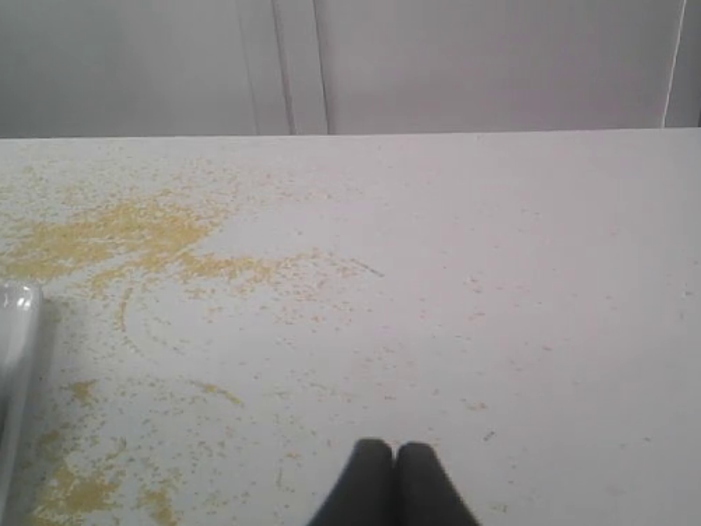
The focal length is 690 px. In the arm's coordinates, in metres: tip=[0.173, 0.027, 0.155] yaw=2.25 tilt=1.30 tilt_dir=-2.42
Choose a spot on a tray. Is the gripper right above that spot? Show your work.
Tray: pixel (4, 421)
Going straight down, the gripper lands: below the picture
Error right in the picture ~ -0.231 m
Error up in the picture ~ 0.195 m
Picture right, in the arm's axes = (cos(yaw), sin(yaw)) = (cos(2.25), sin(2.25)) = (-0.628, 0.778)
Picture up, in the arm's axes = (-sin(yaw), cos(yaw)) = (-0.778, -0.628)
Move = error right * picture right + error up * picture up = -0.231 * (-0.628, 0.778) + 0.195 * (-0.778, -0.628) = (-0.007, -0.302) m
Target = tip + move = (0.173, 0.027) + (-0.007, -0.302) = (0.166, -0.275) m
Distance to move = sqrt((-0.007)**2 + (-0.302)**2) = 0.302 m
Lined up (within 0.02 m)? 0.302 >= 0.02, so no
